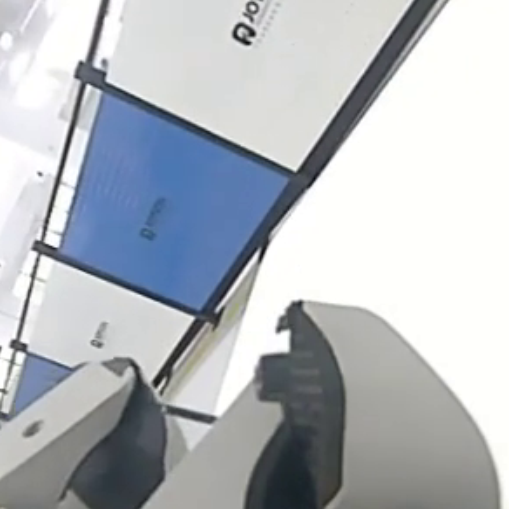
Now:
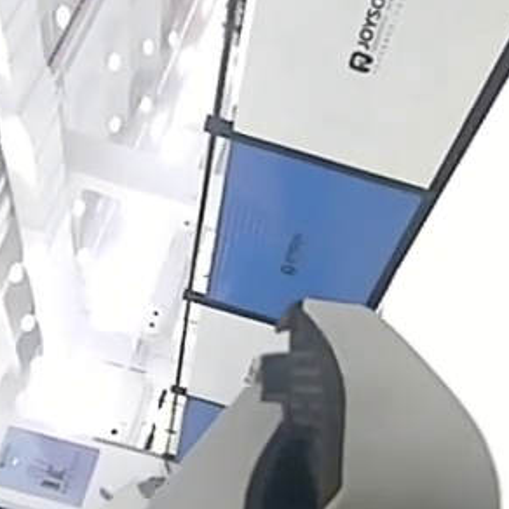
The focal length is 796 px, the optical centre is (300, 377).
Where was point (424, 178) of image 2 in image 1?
[295, 161]
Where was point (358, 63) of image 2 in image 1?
[240, 35]
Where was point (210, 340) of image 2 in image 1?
[58, 299]
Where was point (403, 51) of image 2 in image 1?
[287, 31]
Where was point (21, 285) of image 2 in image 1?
out of view
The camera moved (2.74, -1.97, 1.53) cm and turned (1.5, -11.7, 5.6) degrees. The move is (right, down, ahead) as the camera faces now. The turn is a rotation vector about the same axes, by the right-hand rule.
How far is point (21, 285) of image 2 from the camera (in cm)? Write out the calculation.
Match in image 1: out of view, so can't triangulate
Depth by eye ~ 701.2 cm
